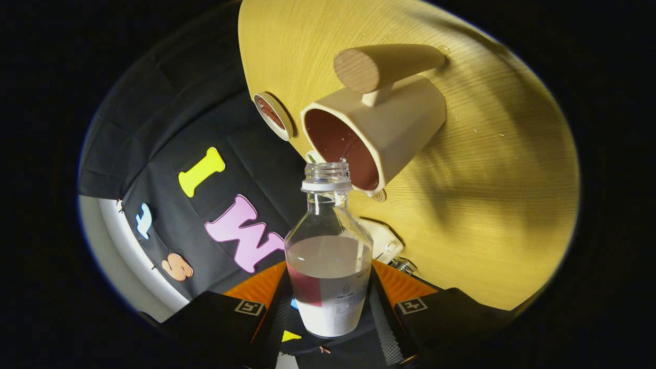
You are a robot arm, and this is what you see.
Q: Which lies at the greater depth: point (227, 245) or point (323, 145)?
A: Point (227, 245), by depth.
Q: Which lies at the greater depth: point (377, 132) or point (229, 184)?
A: Point (229, 184), by depth.
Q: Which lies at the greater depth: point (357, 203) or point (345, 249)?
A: Point (357, 203), by depth.
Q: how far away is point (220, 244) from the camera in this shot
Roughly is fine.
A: It's roughly 664 mm from the lens.
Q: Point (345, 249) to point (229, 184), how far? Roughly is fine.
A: Around 785 mm, point to point.
